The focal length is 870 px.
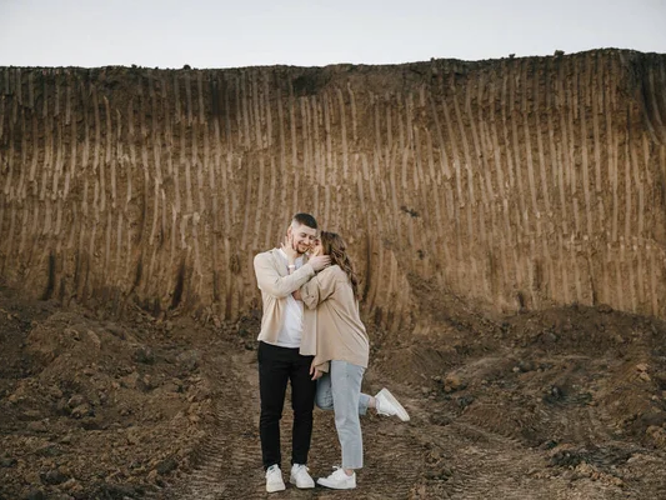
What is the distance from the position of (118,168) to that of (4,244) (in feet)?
6.88

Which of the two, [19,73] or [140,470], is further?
[19,73]

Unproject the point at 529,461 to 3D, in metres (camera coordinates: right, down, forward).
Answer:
(1.64, 1.77, 7.27)

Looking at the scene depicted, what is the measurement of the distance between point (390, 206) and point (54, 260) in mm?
5275

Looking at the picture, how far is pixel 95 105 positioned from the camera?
559 inches

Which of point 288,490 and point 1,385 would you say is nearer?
point 288,490

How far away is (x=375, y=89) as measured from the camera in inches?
566

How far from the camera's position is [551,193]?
1380 centimetres

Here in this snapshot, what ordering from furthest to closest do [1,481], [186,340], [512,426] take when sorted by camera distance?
[186,340]
[512,426]
[1,481]

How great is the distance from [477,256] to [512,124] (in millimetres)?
2341

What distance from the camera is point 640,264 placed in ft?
43.6

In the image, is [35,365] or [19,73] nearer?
[35,365]

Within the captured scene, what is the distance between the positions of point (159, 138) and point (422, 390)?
6538 millimetres

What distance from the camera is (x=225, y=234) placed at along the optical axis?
44.8 feet

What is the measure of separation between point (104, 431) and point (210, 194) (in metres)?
6.55

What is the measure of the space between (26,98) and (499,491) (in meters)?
10.8

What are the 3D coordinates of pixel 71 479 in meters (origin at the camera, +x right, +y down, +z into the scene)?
(-1.78, 1.56, 5.94)

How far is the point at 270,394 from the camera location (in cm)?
587

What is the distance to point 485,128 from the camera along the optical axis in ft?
46.6

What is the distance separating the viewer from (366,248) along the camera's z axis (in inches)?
527

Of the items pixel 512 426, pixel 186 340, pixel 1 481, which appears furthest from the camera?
pixel 186 340

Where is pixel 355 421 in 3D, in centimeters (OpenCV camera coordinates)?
(15, 116, 587)

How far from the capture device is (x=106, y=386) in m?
9.22
